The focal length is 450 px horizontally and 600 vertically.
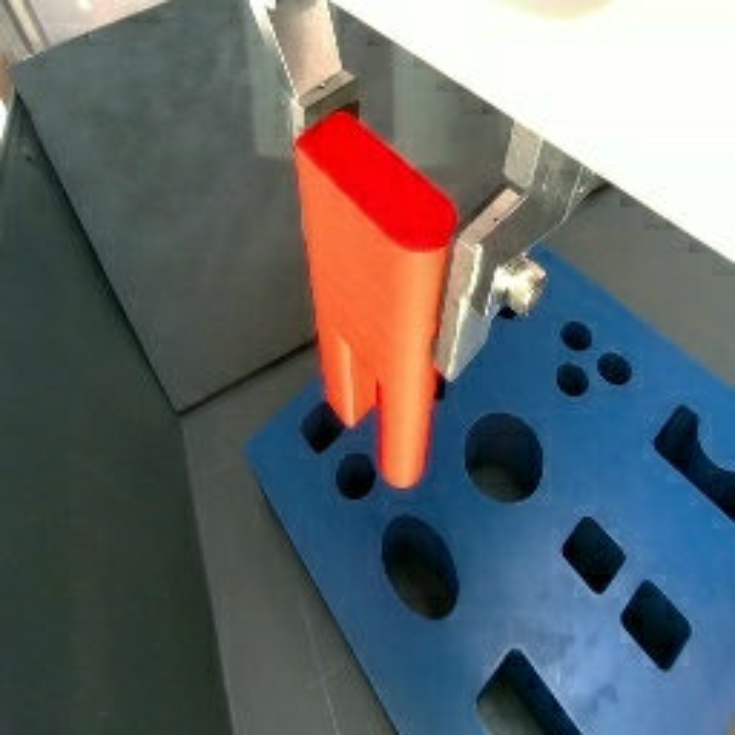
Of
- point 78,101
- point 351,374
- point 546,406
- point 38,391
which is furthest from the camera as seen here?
point 78,101

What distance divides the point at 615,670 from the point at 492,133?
0.307 metres

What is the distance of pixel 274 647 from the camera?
10.38 inches

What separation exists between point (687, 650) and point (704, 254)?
0.889 ft

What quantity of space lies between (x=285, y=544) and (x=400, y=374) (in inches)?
7.42

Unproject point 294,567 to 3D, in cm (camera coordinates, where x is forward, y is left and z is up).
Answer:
(28.5, 4.1, -9.3)

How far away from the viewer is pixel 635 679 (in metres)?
0.193

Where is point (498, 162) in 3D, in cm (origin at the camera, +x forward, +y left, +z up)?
(38.0, -11.8, 13.3)

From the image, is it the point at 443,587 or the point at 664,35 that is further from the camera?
the point at 443,587

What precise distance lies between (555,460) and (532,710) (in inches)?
3.80

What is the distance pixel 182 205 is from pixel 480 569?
10.79 inches

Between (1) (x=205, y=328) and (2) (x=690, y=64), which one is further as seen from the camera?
(1) (x=205, y=328)

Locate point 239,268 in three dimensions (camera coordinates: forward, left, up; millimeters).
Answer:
(344, 91, 59)

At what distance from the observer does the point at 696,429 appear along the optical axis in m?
0.245

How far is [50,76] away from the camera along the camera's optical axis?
302 millimetres

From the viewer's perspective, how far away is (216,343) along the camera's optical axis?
346 millimetres

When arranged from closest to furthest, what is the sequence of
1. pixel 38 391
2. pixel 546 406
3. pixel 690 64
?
pixel 690 64, pixel 38 391, pixel 546 406

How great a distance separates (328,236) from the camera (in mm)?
132

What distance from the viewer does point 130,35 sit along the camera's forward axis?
1.015ft

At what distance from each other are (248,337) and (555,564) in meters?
0.243

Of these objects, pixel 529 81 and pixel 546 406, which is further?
pixel 546 406

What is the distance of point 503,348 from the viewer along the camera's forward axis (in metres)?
0.282

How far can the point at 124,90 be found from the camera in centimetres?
31.3
